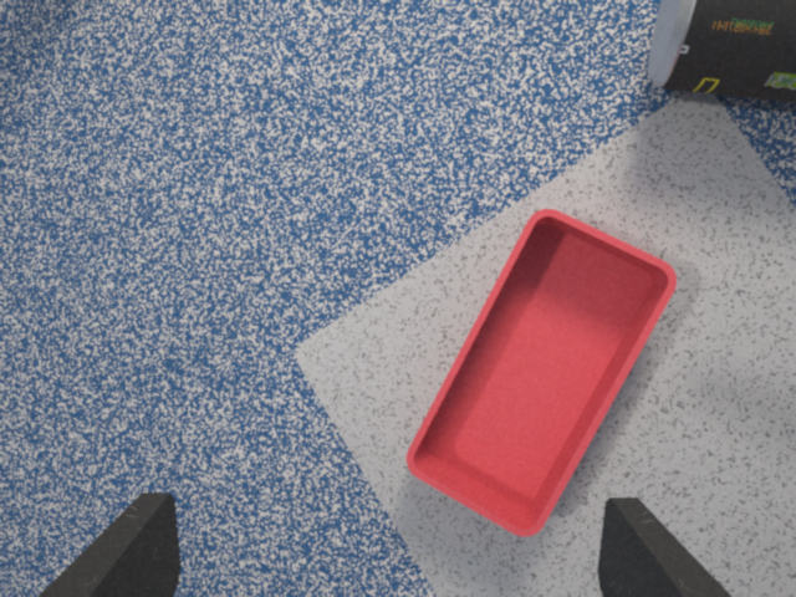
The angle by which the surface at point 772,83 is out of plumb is 16°.
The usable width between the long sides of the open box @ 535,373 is 6.5 centimeters.
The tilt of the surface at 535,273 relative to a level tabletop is 0°.
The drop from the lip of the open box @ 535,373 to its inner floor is 3.2 centimeters.
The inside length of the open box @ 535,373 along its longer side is 13.8 centimeters.
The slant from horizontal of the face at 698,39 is 43°.
